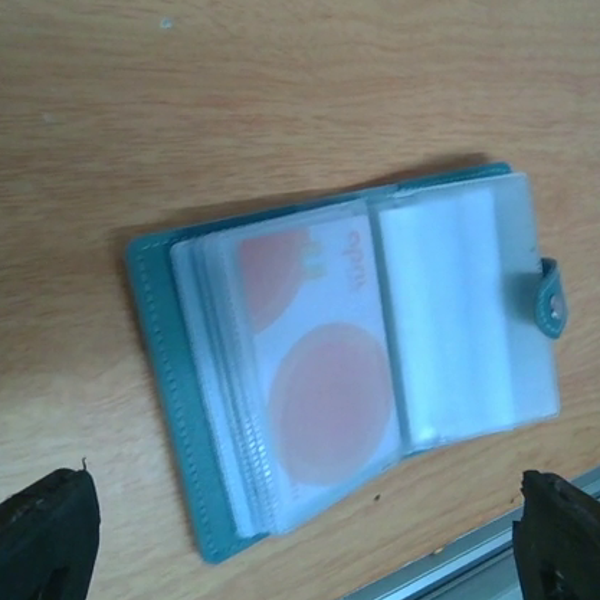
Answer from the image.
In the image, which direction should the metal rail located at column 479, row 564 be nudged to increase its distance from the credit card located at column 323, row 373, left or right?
Right

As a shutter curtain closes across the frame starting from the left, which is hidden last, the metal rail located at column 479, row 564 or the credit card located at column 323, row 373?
The metal rail

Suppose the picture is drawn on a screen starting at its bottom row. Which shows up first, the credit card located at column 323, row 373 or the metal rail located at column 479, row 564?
The metal rail

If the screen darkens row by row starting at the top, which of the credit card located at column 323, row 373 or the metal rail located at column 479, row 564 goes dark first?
The credit card

